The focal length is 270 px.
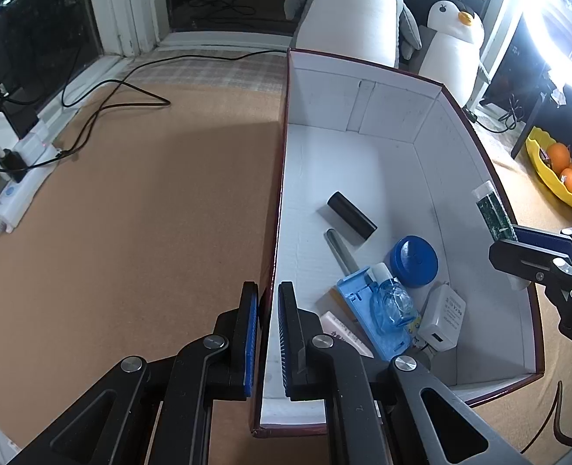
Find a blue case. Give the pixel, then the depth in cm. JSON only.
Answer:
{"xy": [363, 301], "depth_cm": 19.7}

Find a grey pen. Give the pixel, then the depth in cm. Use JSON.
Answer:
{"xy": [340, 251], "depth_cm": 23.5}

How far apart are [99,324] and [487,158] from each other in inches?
14.34

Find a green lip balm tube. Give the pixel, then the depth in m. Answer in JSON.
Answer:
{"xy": [494, 212], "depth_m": 0.124}

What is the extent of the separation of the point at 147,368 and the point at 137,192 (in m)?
0.228

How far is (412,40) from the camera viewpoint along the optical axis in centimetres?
30.7

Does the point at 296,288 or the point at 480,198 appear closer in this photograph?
the point at 480,198

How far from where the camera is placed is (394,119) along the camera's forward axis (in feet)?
0.974

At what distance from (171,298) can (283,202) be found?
134 millimetres

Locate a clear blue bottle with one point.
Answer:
(391, 301)

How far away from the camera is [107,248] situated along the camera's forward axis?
0.212 metres

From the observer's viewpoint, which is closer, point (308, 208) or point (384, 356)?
point (384, 356)

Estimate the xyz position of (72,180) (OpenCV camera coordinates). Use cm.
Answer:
(-25.6, -6.0, 24.3)

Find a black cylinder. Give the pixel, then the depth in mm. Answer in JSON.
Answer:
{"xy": [351, 216], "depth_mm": 241}

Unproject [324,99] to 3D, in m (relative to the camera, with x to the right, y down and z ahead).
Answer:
(0.046, -0.153, 0.282)

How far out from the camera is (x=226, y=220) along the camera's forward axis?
0.241 metres

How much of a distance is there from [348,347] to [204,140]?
0.279 m

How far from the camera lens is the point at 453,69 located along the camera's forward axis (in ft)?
1.017

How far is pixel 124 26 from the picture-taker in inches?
13.28

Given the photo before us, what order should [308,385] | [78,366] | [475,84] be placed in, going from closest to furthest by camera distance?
[308,385] < [78,366] < [475,84]

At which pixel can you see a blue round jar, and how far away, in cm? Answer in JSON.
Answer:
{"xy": [414, 261], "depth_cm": 22.4}

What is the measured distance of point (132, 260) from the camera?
21.0 centimetres

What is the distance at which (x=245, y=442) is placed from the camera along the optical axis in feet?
0.501
